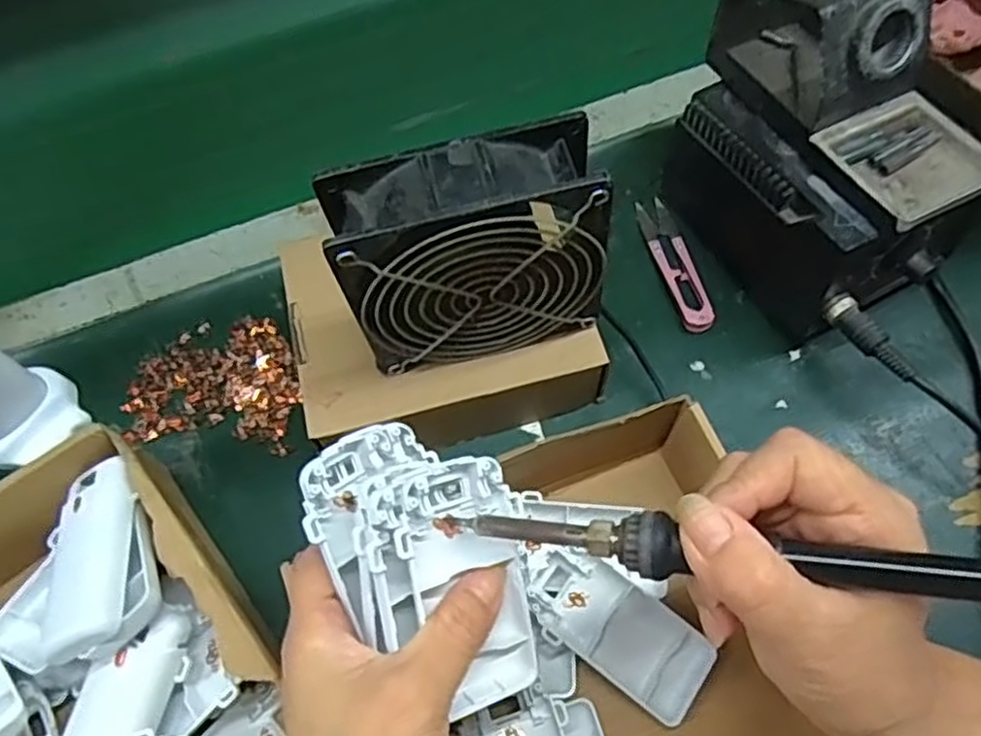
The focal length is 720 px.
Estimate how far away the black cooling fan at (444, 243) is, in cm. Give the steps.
Endpoints: (324, 254), (612, 186)
True size ≈ 14.0 cm
Apparent size = √((612 − 324)² + (254 − 186)²) = 296 px
Depth = focal length × true size ÷ apparent size = 720 × 14.0 ÷ 296 = 34.1 cm
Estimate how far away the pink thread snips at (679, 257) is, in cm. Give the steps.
Endpoints: (639, 202), (698, 333)
True size ≈ 9.3 cm
Apparent size = √((698 − 639)² + (333 − 202)²) = 144 px
Depth = focal length × true size ÷ apparent size = 720 × 9.3 ÷ 144 = 46.5 cm
